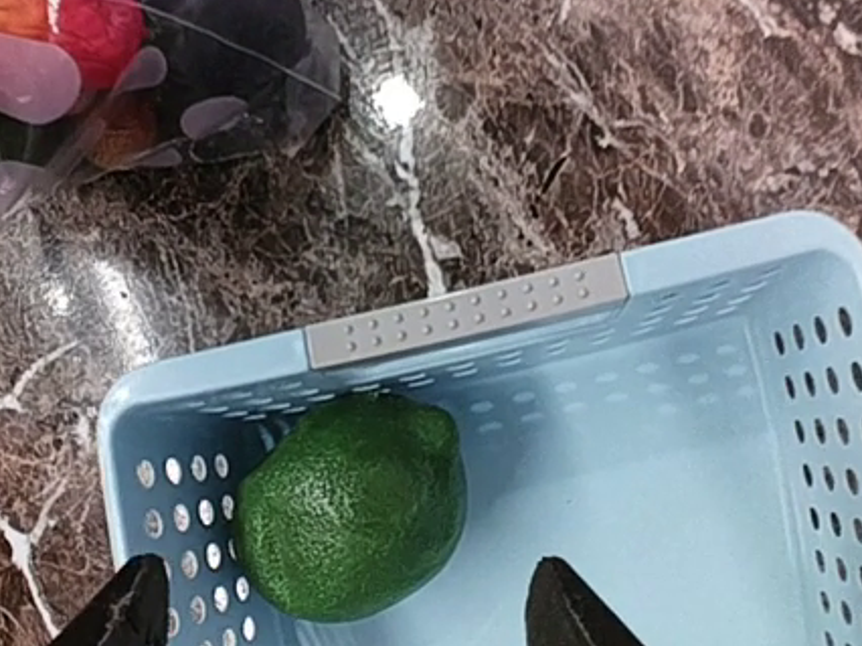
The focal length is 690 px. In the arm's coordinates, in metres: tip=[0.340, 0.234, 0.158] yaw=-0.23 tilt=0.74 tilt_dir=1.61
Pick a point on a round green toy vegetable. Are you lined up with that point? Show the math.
Round green toy vegetable: pixel (353, 513)
Where the gripper would land if it went straight down: (425, 518)
Gap right in the picture ≈ -0.018 m
Gap up in the picture ≈ 0.002 m
Picture right, in the arm's axes = (cos(yaw), sin(yaw)) = (cos(-0.23), sin(-0.23)) = (0.974, -0.228)
Picture up, in the arm's axes = (-sin(yaw), cos(yaw)) = (0.228, 0.974)
Move = gap right × picture right + gap up × picture up = -0.018 × (0.974, -0.228) + 0.002 × (0.228, 0.974) = (-0.017, 0.006) m
New position = tip + move = (0.340, 0.234) + (-0.017, 0.006) = (0.323, 0.240) m
Length of the move = √((-0.017)² + 0.006²) = 0.018 m
Lined up (within 0.02 m)? 0.018 < 0.02, so yes
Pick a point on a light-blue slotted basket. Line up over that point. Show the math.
Light-blue slotted basket: pixel (680, 412)
Where the gripper would land if it went straight down: (425, 518)
Gap right in the picture ≈ 0.083 m
Gap up in the picture ≈ 0.024 m
Picture right, in the arm's axes = (cos(yaw), sin(yaw)) = (cos(-0.23), sin(-0.23)) = (0.974, -0.228)
Picture up, in the arm's axes = (-sin(yaw), cos(yaw)) = (0.228, 0.974)
Move = gap right × picture right + gap up × picture up = 0.083 × (0.974, -0.228) + 0.024 × (0.228, 0.974) = (0.086, 0.004) m
New position = tip + move = (0.340, 0.234) + (0.086, 0.004) = (0.426, 0.238) m
Length of the move = √(0.086² + 0.004²) = 0.086 m
Lined up before the move (within 0.02 m)? 0.086 ≥ 0.02, so no
